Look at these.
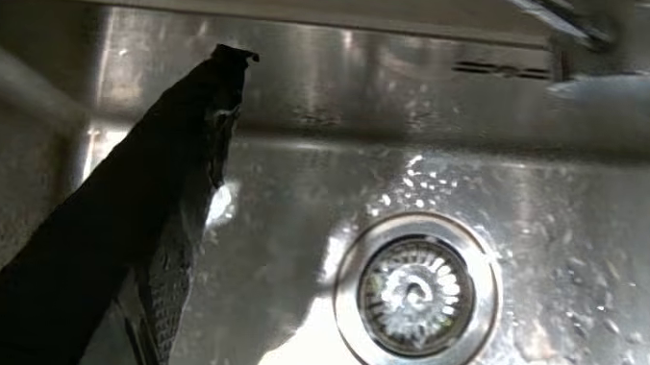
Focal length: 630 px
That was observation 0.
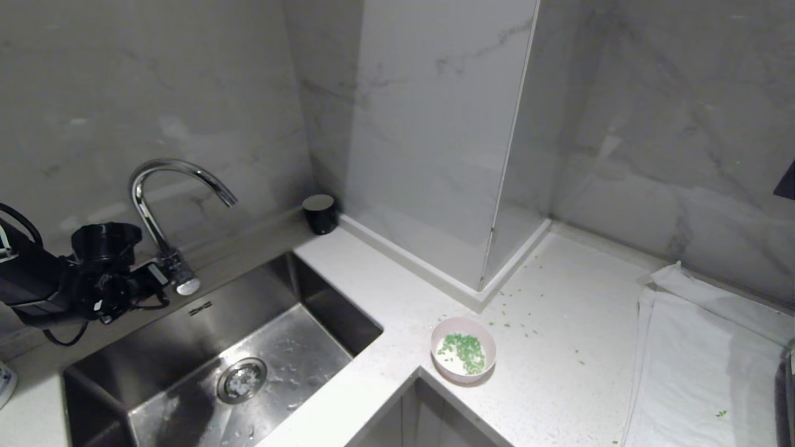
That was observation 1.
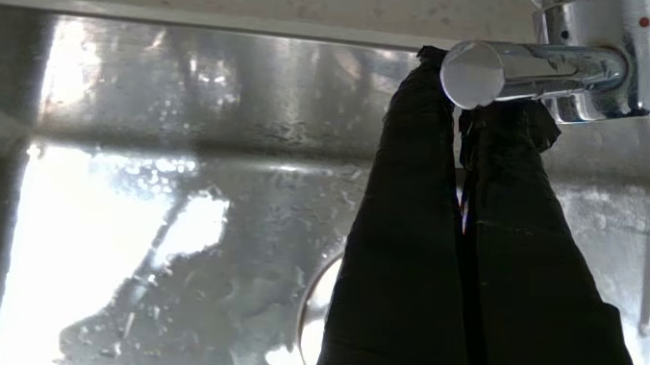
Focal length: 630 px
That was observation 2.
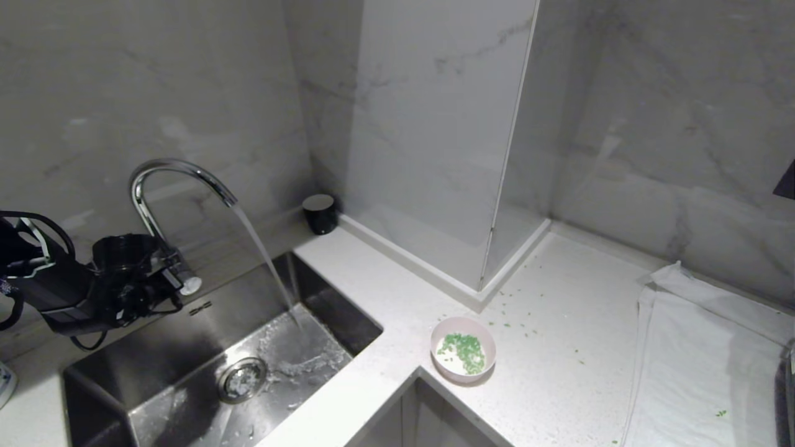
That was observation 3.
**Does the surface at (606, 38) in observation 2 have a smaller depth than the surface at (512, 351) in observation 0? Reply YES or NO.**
YES.

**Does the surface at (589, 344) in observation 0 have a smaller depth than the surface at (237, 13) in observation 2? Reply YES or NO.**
NO.

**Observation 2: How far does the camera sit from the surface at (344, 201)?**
41.0 centimeters.

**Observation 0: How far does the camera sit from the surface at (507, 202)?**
44.7 centimeters.

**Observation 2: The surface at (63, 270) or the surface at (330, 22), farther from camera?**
The surface at (63, 270).

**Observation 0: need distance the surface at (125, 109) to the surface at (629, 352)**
38.3 centimeters.

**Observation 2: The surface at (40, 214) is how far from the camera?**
38.7 centimeters.

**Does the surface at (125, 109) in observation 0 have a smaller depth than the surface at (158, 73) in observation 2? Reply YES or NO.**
NO.

